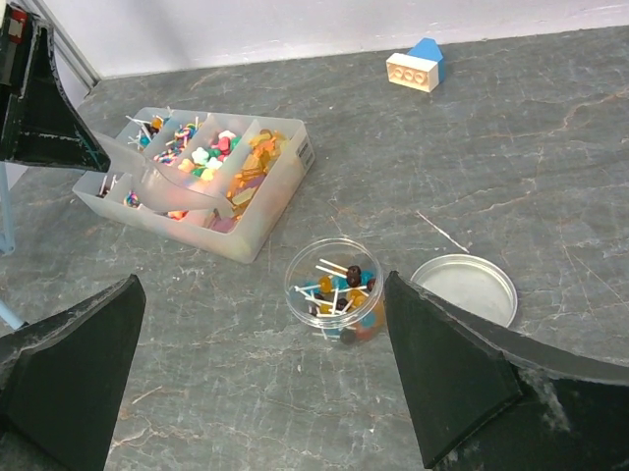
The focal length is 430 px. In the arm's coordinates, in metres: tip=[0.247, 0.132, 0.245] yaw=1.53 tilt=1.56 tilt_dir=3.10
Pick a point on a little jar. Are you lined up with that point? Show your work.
Little jar: at (334, 272)
Going straight down, the gripper lands at: (371, 440)
Offset right in the picture ≈ -0.010 m
Offset up in the picture ≈ 0.142 m
Picture right, in the arm's axes = (cos(yaw), sin(yaw)) = (cos(1.53), sin(1.53)) = (0.041, 0.999)
Picture up, in the arm's axes = (-sin(yaw), cos(yaw)) = (-0.999, 0.041)
Move = offset right × picture right + offset up × picture up = -0.010 × (0.041, 0.999) + 0.142 × (-0.999, 0.041) = (-0.142, -0.004) m
Goal = tip + move = (0.247, 0.132) + (-0.142, -0.004) = (0.105, 0.128) m
Distance to move = √((-0.142)² + (-0.004)²) = 0.142 m
Lined up (within 0.02 m)? 0.142 ≥ 0.02, so no
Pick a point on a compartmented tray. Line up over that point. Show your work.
Compartmented tray: at (236, 240)
Going straight down, the gripper lands at: (371, 440)
Offset right in the picture ≈ -0.103 m
Offset up in the picture ≈ 0.190 m
Picture right, in the arm's axes = (cos(yaw), sin(yaw)) = (cos(1.53), sin(1.53)) = (0.041, 0.999)
Picture up, in the arm's axes = (-sin(yaw), cos(yaw)) = (-0.999, 0.041)
Move = offset right × picture right + offset up × picture up = -0.103 × (0.041, 0.999) + 0.190 × (-0.999, 0.041) = (-0.194, -0.095) m
Goal = tip + move = (0.247, 0.132) + (-0.194, -0.095) = (0.053, 0.037) m
Distance to move = √((-0.194)² + (-0.095)²) = 0.216 m
Lined up already (within 0.02 m)? 0.216 ≥ 0.02, so no
